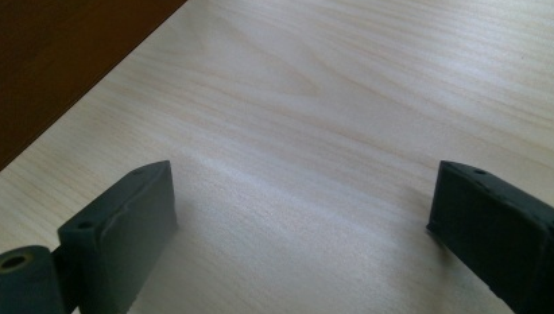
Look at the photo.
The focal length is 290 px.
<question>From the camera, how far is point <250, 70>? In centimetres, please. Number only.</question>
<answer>13.3</answer>
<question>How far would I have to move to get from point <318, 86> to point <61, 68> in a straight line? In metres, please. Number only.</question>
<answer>0.104</answer>
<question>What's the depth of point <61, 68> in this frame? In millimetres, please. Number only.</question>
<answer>114</answer>
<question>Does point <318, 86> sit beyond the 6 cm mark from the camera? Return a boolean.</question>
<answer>True</answer>
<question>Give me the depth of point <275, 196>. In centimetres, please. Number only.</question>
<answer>10.6</answer>
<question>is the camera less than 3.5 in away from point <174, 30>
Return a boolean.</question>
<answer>False</answer>
